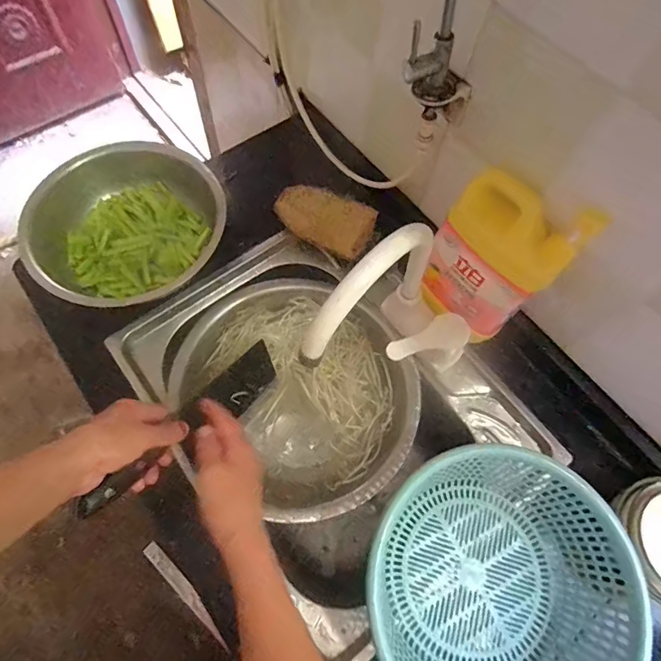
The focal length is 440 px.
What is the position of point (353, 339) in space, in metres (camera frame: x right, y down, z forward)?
(0.035, 0.013, 0.671)

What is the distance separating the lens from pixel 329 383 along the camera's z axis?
2.090 feet

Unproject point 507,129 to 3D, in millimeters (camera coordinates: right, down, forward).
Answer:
(199, -226, 493)

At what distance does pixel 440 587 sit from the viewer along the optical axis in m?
0.513

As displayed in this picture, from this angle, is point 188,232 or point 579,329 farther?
point 188,232

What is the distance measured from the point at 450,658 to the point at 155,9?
2.111 metres

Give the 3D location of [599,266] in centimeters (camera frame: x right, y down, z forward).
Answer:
(31.2, -7.5, 51.0)

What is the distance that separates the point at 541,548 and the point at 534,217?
389mm

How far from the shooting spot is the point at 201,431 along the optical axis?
43.9 centimetres

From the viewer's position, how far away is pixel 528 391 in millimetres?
642

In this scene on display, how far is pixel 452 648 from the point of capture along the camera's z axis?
1.602ft

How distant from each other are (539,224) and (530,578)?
1.353ft

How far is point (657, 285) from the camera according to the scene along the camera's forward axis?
47.0 cm

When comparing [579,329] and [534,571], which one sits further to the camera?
[579,329]

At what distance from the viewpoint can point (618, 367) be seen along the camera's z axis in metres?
0.558

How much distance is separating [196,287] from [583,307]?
0.539 m

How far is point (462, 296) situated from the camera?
592 millimetres

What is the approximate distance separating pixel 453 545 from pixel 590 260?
0.374 meters

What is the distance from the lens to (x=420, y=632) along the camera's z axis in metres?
0.491

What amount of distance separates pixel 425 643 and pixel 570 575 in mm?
182

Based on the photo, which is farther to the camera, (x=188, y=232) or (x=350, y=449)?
(x=188, y=232)

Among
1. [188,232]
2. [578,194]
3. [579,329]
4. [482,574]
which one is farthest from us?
[188,232]

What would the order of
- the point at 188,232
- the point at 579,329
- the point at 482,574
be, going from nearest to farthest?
the point at 482,574 → the point at 579,329 → the point at 188,232
